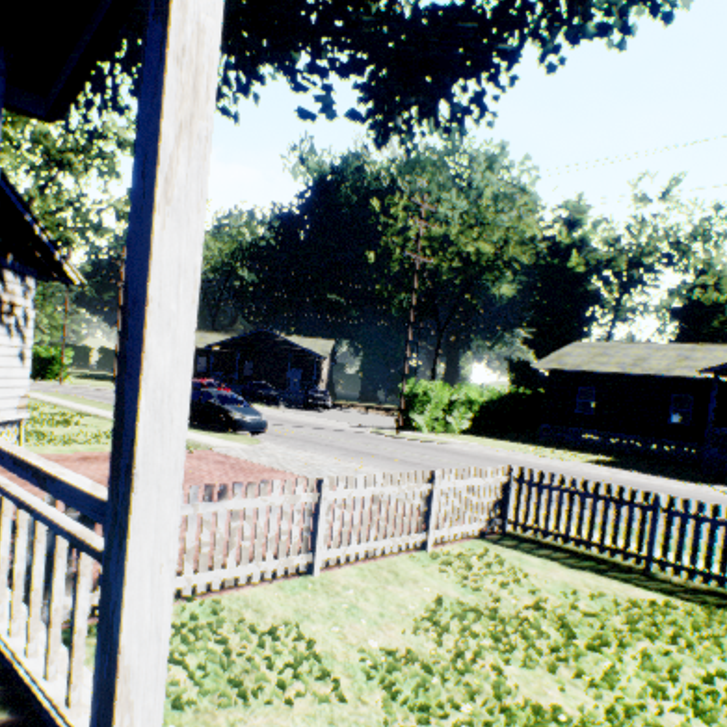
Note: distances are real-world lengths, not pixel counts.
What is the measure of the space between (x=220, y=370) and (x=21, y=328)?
48.6m

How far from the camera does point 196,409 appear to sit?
23676mm

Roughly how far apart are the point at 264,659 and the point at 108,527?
378 cm

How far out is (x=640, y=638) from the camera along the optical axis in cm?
675

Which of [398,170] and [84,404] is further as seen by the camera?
[398,170]

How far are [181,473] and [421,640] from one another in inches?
191

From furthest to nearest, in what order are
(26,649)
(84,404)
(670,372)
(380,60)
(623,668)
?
(670,372) > (84,404) > (380,60) > (623,668) > (26,649)

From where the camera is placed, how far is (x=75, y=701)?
229cm

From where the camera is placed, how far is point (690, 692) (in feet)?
18.2

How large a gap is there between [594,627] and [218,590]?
4.43m

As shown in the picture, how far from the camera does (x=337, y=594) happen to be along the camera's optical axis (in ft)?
23.1

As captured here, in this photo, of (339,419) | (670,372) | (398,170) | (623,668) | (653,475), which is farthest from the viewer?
(398,170)

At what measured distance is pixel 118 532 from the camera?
1948mm

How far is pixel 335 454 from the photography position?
20028 millimetres

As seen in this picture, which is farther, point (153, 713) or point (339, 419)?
point (339, 419)

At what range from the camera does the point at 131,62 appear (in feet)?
39.7

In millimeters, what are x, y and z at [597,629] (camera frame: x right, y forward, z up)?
(2680, 6925, -3104)

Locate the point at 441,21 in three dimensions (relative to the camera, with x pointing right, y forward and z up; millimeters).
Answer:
(983, 8494, 4516)

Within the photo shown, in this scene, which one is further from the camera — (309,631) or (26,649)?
(309,631)

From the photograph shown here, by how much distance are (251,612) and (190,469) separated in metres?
8.77

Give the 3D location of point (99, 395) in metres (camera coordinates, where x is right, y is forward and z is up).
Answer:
(-17.43, 37.56, -2.15)

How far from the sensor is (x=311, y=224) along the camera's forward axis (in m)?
70.0

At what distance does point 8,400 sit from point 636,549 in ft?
42.3
